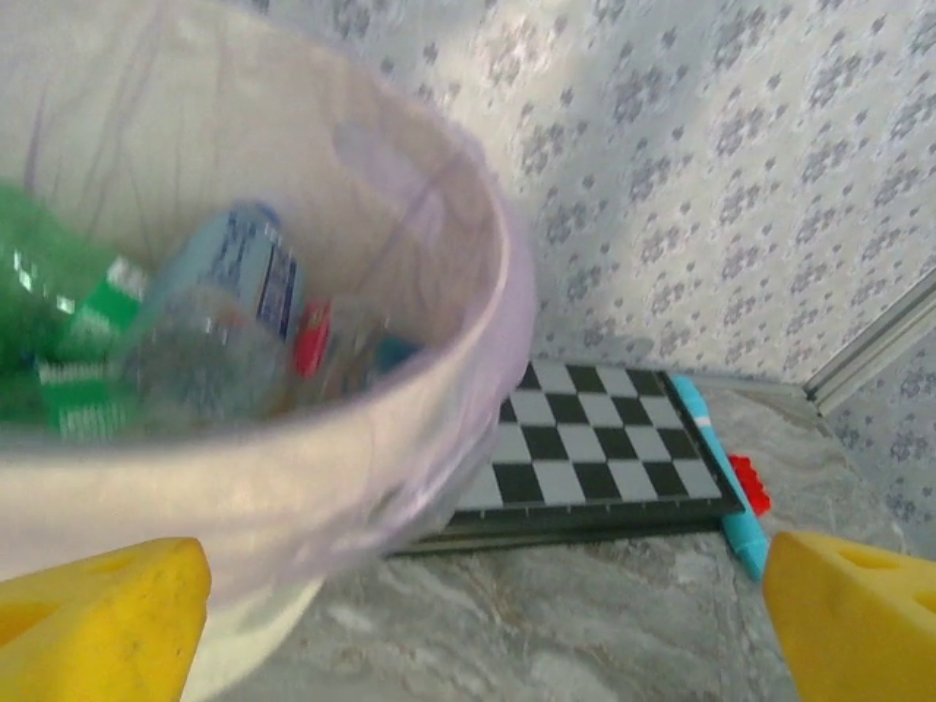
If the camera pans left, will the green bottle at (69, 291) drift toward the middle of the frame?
yes

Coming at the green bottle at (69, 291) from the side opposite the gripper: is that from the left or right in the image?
left

